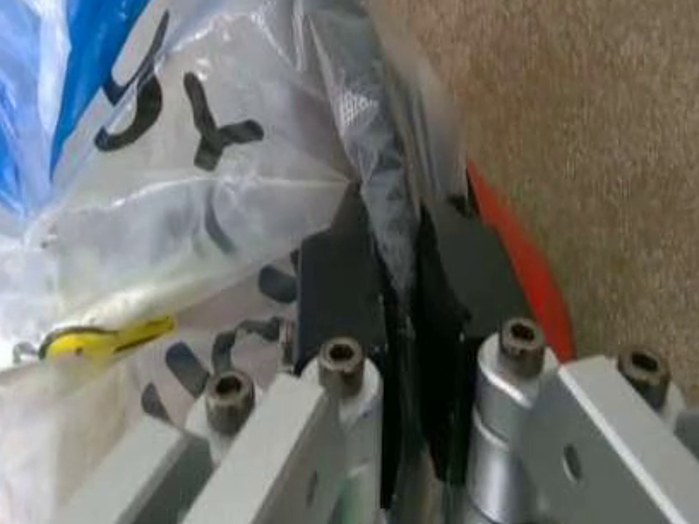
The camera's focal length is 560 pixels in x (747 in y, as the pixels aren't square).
**Question:** How much distance separates the camera from the surface at 454,208?
(A) 0.118 metres
(B) 0.168 metres
**Answer:** A

**Question:** Order the surface at 353,379 and the surface at 506,43 by distance to the camera: which is closest?
(A) the surface at 506,43
(B) the surface at 353,379
**Answer:** B

**Question:** What's the depth of the surface at 271,428 in this frame?
(A) 0.072 metres
(B) 0.139 metres
**Answer:** A

**Question:** Give me the depth of the surface at 391,136.
(A) 0.113 metres
(B) 0.237 metres
(C) 0.054 metres
(D) 0.496 metres
**Answer:** A

**Question:** What distance separates the surface at 59,127 from the camera?
(A) 0.086 metres
(B) 0.124 metres
**Answer:** B

